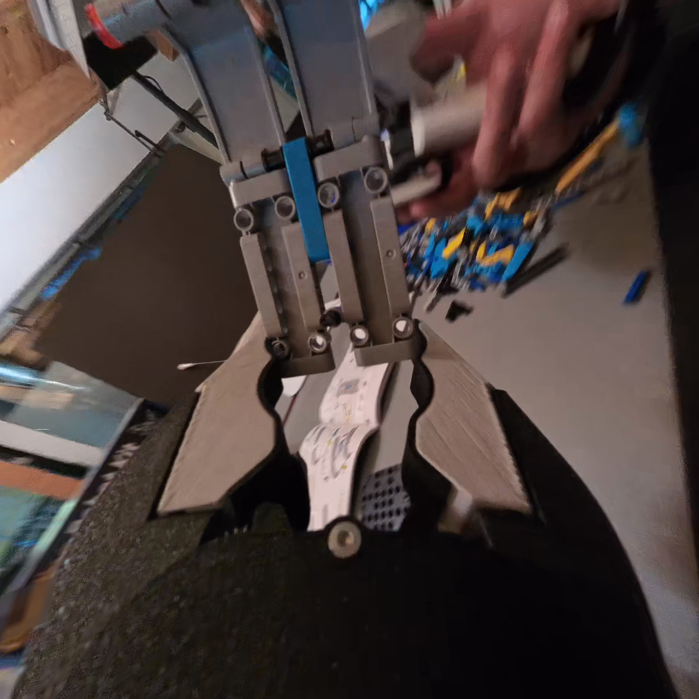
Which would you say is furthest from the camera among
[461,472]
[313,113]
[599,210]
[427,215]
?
[599,210]

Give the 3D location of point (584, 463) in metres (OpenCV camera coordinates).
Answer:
(0.133, 0.064, 0.165)

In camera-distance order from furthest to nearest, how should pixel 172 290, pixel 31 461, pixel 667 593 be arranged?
1. pixel 31 461
2. pixel 172 290
3. pixel 667 593

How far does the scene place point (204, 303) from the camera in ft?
1.68

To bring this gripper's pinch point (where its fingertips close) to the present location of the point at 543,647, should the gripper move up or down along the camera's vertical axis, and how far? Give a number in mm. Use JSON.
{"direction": "down", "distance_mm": 55}

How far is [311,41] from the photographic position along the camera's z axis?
84 mm

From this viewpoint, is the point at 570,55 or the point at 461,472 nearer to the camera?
the point at 461,472

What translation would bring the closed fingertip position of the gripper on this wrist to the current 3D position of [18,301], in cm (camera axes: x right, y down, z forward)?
(-332.5, -46.6, 279.2)

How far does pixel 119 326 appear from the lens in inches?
19.09

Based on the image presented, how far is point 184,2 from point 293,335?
3.69 inches

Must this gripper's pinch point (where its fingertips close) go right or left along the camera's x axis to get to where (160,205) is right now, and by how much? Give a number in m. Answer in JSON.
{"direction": "left", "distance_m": 0.345}

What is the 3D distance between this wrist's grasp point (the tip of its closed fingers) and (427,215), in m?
0.12

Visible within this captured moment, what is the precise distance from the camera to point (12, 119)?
303.7 cm

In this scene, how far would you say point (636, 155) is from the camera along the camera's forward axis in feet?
0.76

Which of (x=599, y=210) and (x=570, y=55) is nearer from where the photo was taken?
(x=570, y=55)

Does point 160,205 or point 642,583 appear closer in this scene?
point 642,583

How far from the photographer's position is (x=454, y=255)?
0.35 m

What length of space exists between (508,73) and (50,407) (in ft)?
15.12

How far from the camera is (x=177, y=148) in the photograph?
0.56 metres

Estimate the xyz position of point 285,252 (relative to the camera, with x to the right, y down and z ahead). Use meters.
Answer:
(-0.023, -0.035, 0.106)

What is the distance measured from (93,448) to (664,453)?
447.6 cm

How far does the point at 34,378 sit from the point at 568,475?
184.66 inches

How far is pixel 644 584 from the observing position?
0.421 feet

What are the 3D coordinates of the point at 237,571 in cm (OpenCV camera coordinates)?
(-1.8, 3.6, 4.7)

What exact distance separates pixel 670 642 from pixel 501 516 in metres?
0.14

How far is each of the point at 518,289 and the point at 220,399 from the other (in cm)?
26.6

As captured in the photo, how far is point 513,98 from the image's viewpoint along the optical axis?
155 mm
